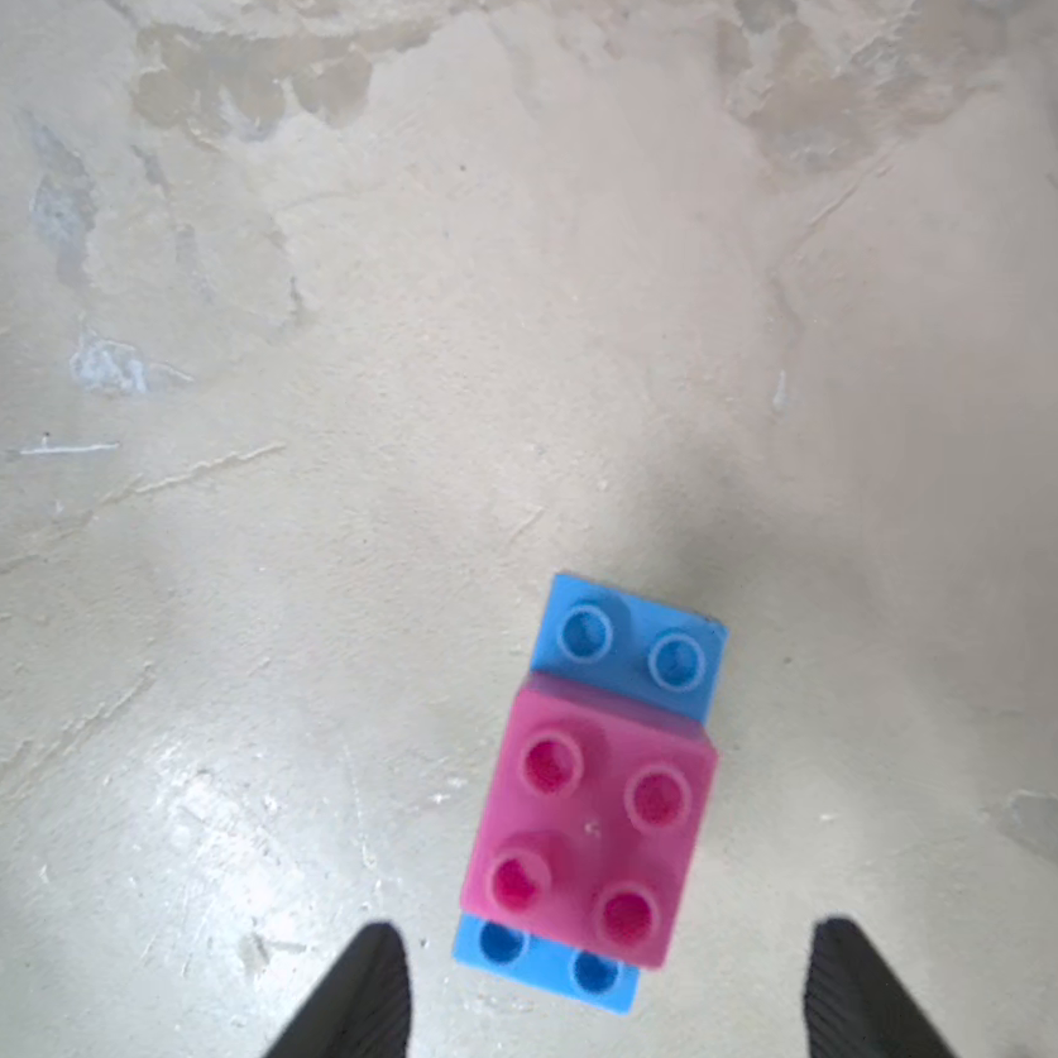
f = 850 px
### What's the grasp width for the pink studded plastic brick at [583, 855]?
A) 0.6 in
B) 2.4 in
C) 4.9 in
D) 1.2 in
D)

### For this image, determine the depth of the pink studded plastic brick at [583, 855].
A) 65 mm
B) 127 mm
B)

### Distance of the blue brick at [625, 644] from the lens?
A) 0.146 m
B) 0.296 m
A)

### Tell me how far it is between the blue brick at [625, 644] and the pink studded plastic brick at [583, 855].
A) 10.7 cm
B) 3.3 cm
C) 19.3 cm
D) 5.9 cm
B)

